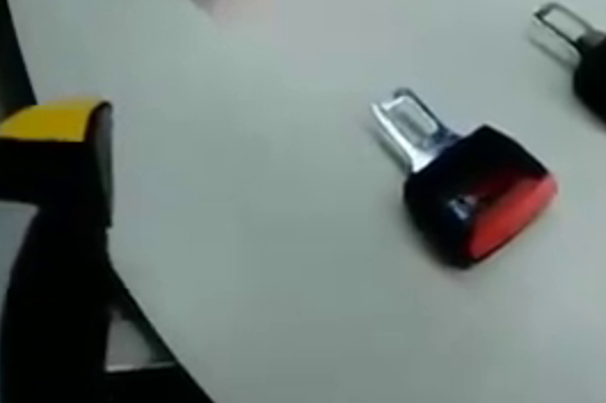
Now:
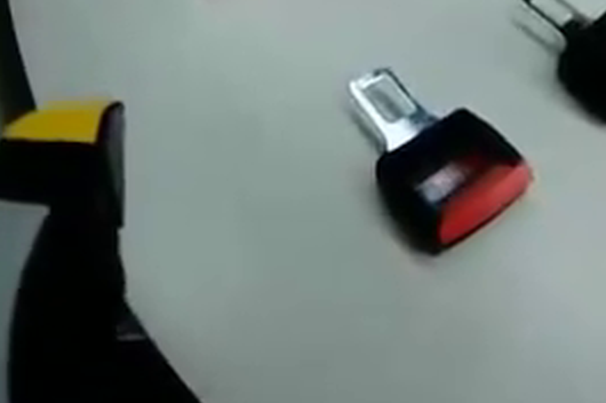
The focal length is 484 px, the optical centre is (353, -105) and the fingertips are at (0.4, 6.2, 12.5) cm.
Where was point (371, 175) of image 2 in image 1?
[398, 194]
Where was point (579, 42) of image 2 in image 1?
[594, 56]
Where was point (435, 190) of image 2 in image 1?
[465, 206]
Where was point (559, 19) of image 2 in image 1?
[572, 34]
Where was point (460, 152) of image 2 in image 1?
[488, 169]
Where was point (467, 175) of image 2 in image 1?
[495, 190]
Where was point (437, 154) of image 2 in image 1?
[465, 172]
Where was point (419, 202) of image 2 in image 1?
[449, 219]
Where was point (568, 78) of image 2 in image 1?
[584, 92]
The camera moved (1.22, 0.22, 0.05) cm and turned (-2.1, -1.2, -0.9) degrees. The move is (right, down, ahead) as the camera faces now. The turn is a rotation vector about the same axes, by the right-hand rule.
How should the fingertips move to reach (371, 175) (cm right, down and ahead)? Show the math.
In image 1: (398, 194)
Lens distortion: too large to triangulate
Depth: about 18.2 cm
Right of the camera: about 0.8 cm
Down from the camera: about 11.9 cm
Offset = (right, down, depth) - fingertips = (0.8, 11.9, 18.2) - (0.4, 6.2, 12.5) = (0.4, 5.7, 5.7) cm
Between the fingers? no
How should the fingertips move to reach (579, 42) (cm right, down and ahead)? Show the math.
In image 1: (594, 56)
Lens distortion: too large to triangulate
Depth: about 20.8 cm
Right of the camera: about 10.9 cm
Down from the camera: about 7.1 cm
Offset = (right, down, depth) - fingertips = (10.9, 7.1, 20.8) - (0.4, 6.2, 12.5) = (10.5, 0.9, 8.3) cm
Between the fingers? no
